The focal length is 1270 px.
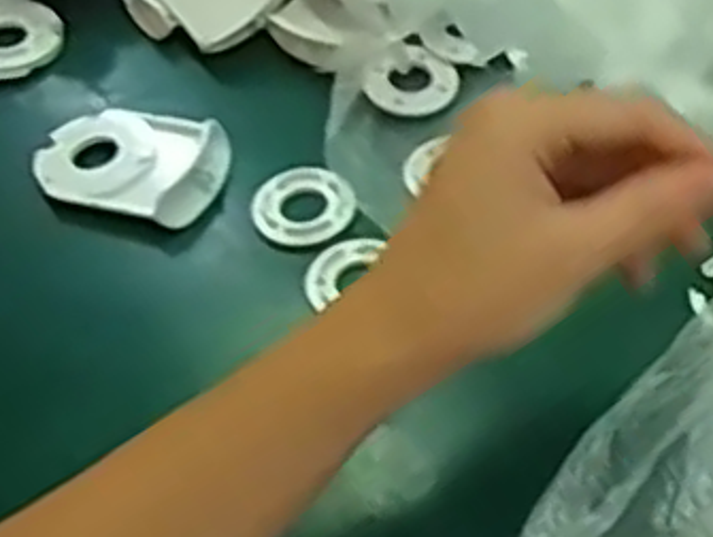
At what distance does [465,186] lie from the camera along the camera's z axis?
0.389 m

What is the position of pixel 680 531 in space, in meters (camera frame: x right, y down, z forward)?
(0.110, 0.090, 0.423)

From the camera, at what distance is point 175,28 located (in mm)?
650

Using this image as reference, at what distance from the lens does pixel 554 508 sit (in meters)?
0.417

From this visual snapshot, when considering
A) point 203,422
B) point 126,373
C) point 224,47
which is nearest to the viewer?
point 203,422

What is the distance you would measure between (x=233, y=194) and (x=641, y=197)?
257 millimetres

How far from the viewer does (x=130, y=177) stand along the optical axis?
23.05 inches

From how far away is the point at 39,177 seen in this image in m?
0.595

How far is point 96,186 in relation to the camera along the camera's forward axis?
23.07 inches

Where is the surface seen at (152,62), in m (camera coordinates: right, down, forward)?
(-0.102, -0.103, 0.656)

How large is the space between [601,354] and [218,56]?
252 mm

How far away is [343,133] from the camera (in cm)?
57.9

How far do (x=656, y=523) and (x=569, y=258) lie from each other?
0.105 m

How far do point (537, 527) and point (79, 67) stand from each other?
36.8 cm

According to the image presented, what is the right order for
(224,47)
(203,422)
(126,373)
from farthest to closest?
(224,47)
(126,373)
(203,422)

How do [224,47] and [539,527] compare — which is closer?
[539,527]

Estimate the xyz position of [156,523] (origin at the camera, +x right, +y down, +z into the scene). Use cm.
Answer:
(-6.0, 7.7, 39.3)

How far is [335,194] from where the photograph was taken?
1.865 feet

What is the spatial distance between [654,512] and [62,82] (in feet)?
1.239

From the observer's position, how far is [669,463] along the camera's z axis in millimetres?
432

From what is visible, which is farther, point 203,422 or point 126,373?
point 126,373

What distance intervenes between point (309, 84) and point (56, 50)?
13.2 cm
